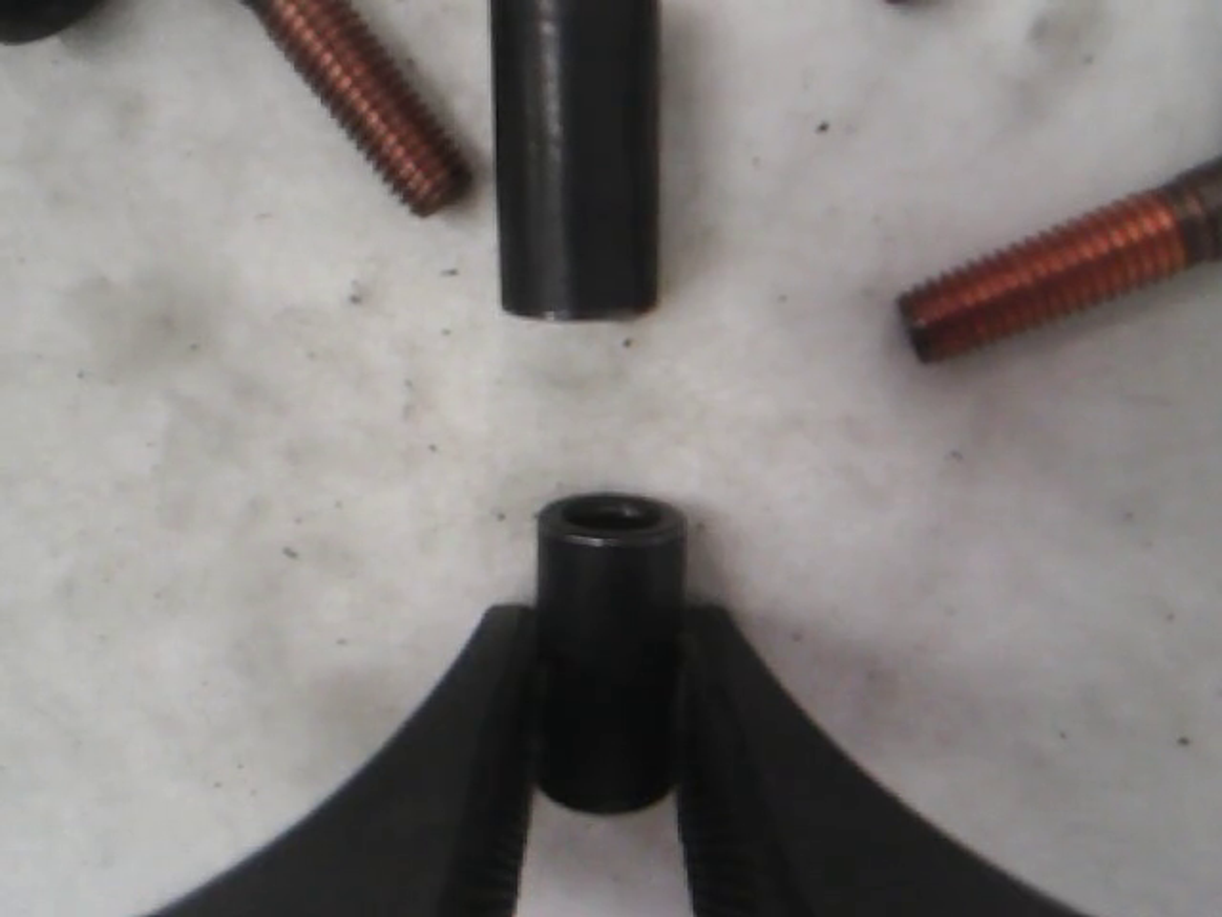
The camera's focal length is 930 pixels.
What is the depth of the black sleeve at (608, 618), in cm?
10.6
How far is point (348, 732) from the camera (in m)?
0.132
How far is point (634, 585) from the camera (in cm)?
10.4
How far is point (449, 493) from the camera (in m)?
0.121
